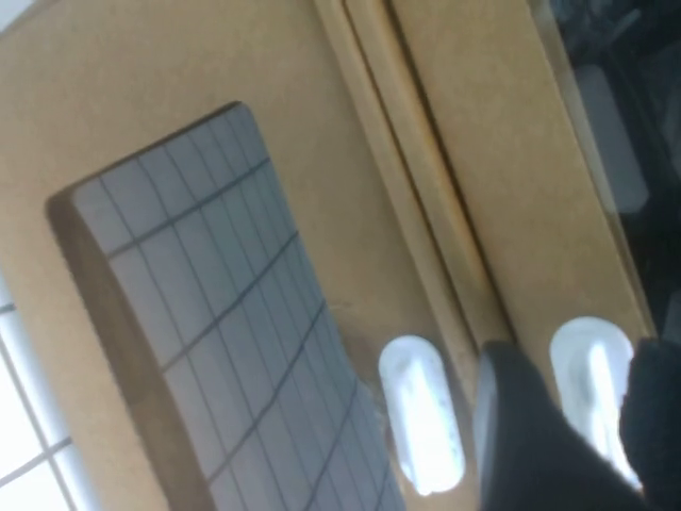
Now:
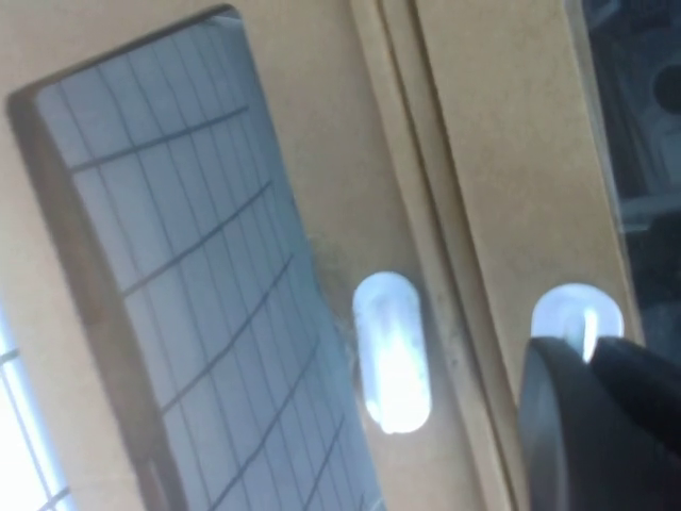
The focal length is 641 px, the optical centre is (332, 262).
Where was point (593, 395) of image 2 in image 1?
on the gripper
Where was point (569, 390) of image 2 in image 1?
on the gripper
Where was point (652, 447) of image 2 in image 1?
on the gripper
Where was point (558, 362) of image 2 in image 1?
on the gripper
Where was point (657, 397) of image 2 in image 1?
on the gripper
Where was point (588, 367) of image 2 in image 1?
on the gripper
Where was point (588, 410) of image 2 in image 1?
on the gripper
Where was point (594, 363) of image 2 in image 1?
on the gripper
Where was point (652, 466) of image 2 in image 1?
on the gripper
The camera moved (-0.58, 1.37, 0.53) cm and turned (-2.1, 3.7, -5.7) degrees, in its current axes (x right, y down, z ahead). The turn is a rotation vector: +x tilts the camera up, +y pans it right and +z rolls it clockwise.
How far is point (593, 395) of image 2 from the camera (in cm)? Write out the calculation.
Match in image 1: it moves with the camera, so can't triangulate
Estimated depth ≈ 9.1 cm
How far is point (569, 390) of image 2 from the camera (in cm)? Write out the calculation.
Match in image 1: it moves with the camera, so can't triangulate
Estimated depth ≈ 9.4 cm
